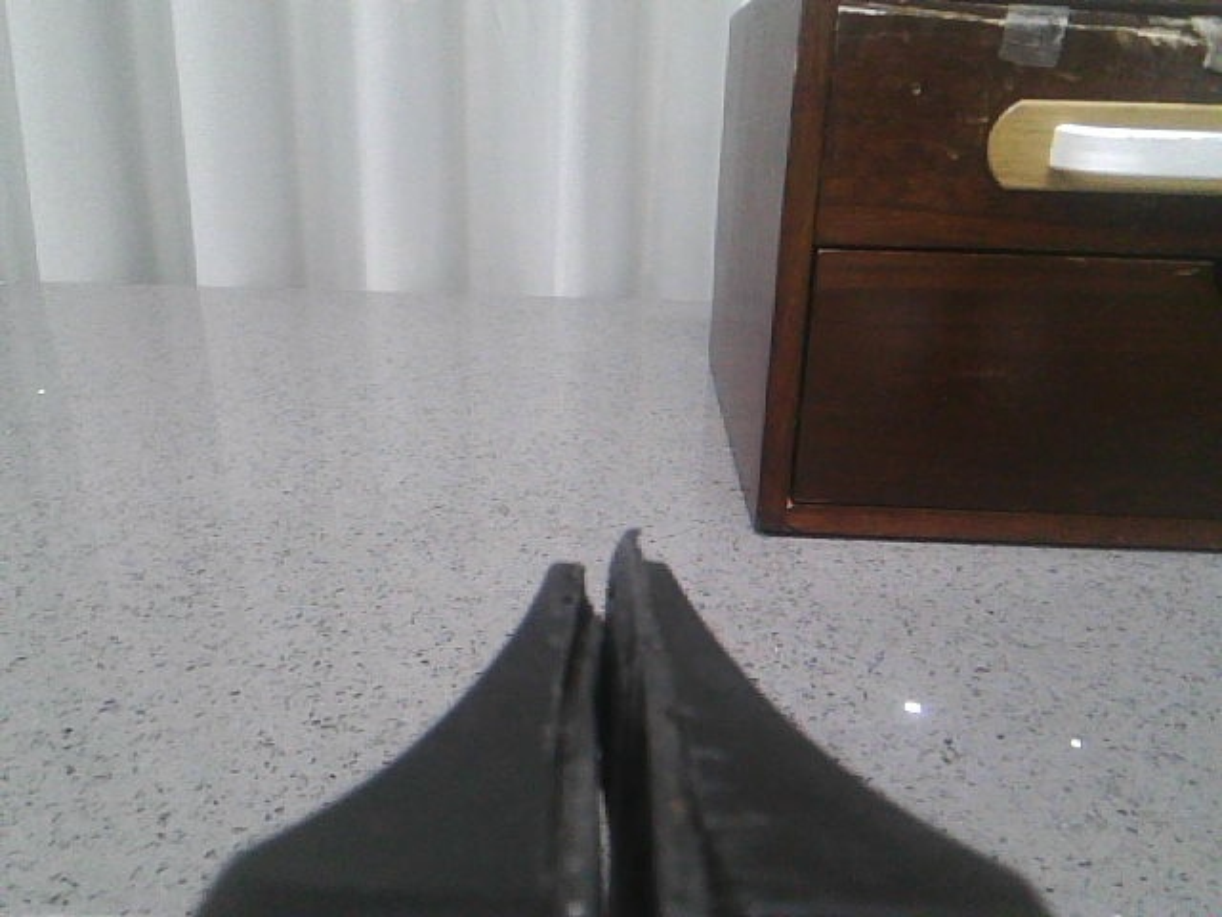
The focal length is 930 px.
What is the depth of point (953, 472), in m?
0.360
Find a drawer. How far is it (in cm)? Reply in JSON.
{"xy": [995, 383], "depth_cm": 34.7}
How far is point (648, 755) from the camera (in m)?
0.075
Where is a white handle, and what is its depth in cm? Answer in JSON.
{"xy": [1083, 151], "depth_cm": 30.0}
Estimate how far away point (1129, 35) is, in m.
0.308
